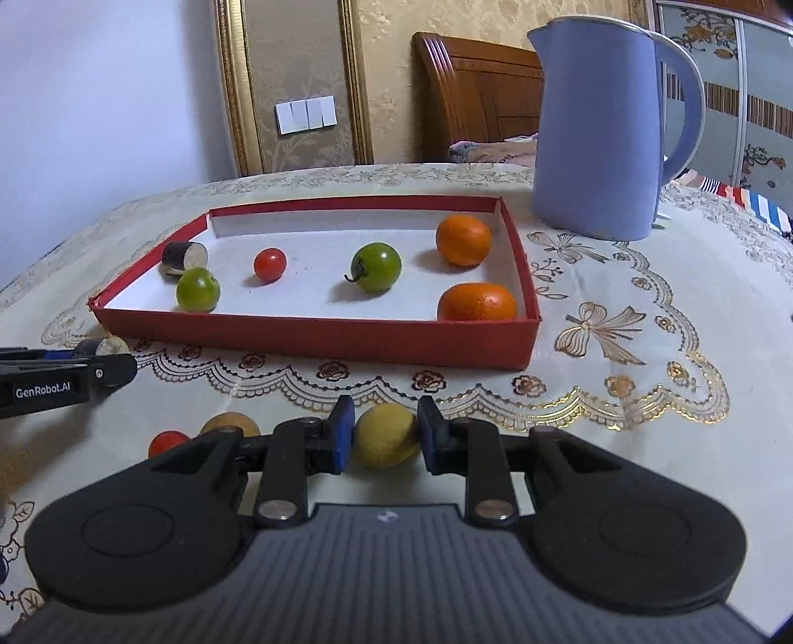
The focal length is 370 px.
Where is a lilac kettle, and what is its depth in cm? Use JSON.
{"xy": [601, 171], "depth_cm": 29.8}
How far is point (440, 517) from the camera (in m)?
0.056
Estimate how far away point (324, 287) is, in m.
0.279
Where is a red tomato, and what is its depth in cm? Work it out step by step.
Location: (271, 262)
Edges: (257, 277), (282, 252)
Apparent size = √((282 - 257)² + (277 - 252)²) = 35 px
Physical size ≈ 2.8 cm
Distance from the camera = focal length · physical size / apparent size = 370 · 2.8 / 35 = 29.6 cm
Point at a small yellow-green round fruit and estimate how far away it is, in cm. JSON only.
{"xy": [386, 434], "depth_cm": 12.5}
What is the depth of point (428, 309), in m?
0.243
